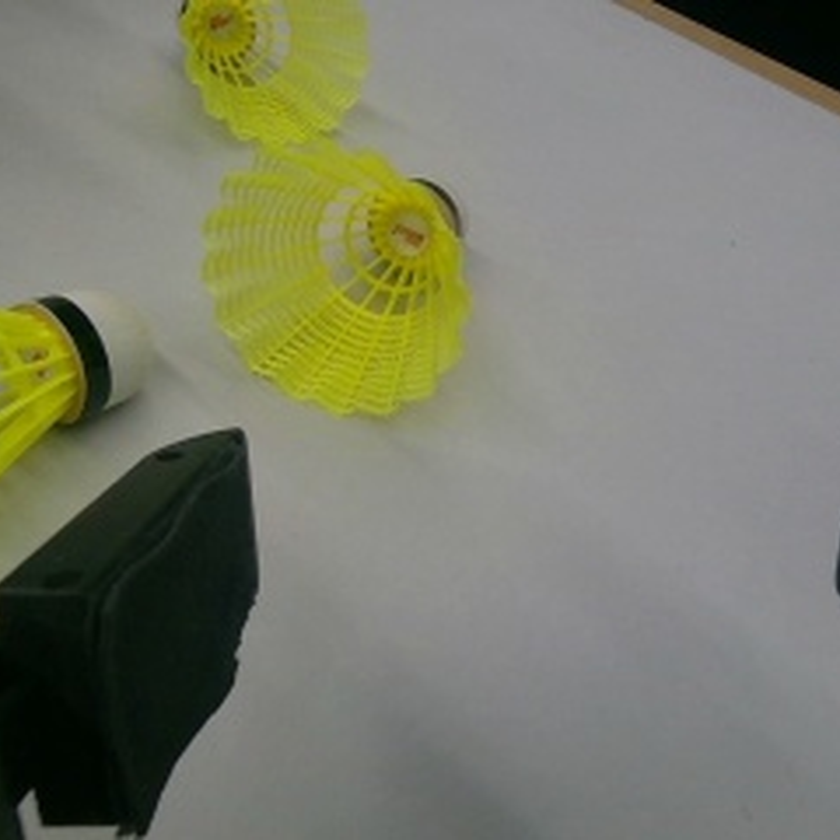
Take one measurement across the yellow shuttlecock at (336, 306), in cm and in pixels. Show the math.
Actual size ≈ 6.2 cm
Opposite edges: (336, 145), (336, 411)
Size in pixels = 411 - 145 = 266 px
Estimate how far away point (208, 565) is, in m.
0.08
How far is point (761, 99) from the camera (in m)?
0.39
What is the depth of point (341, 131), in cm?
27.8
